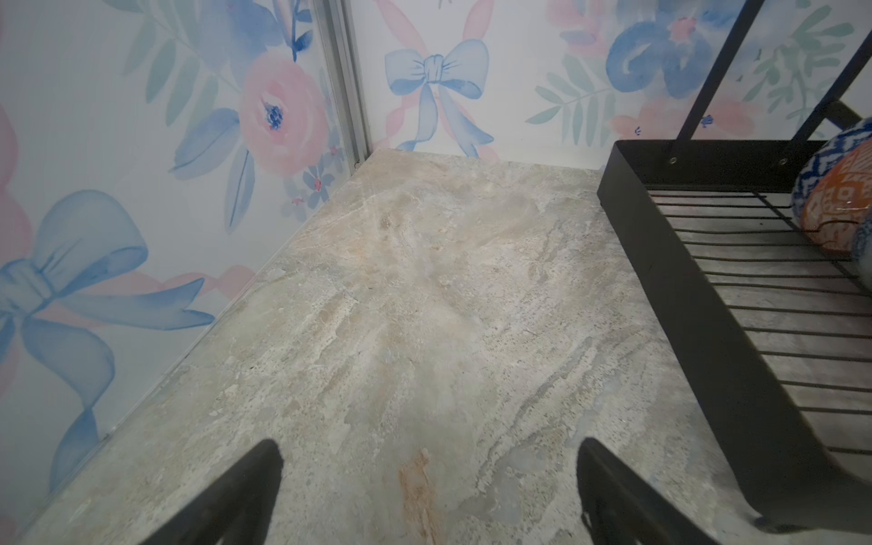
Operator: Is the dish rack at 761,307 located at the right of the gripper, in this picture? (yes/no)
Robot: Yes
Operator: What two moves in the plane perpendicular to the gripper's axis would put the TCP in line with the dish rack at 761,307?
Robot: 26.1 cm right, 3.6 cm down.
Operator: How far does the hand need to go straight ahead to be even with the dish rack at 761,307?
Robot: 13.8 cm forward.
